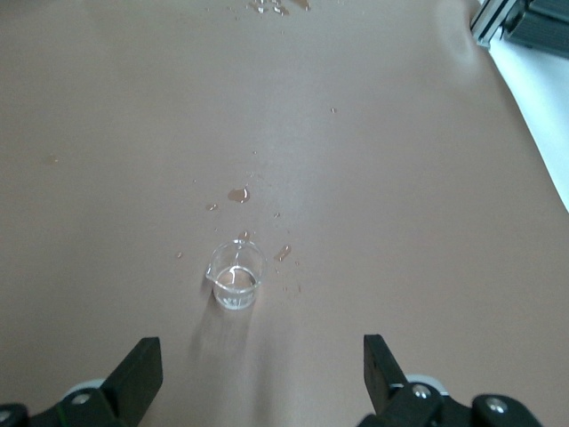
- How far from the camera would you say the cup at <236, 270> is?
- 36.1 cm
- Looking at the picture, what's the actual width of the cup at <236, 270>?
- 5.8 cm
